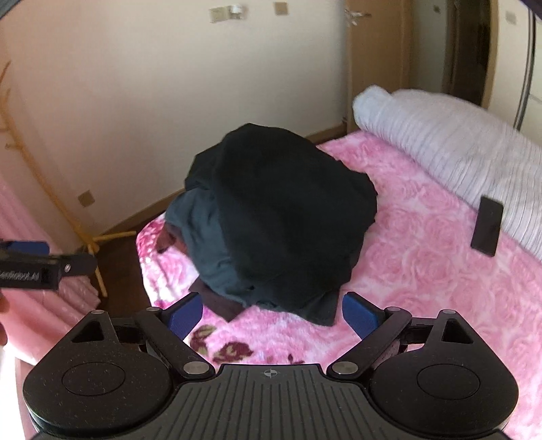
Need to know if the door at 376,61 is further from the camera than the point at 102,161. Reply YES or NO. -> YES.
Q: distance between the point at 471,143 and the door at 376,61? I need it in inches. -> 56.8
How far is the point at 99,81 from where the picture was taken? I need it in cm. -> 87.4
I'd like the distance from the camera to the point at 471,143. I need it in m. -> 0.564
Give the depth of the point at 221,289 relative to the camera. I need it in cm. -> 43.3
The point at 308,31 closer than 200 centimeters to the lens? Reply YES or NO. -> YES.
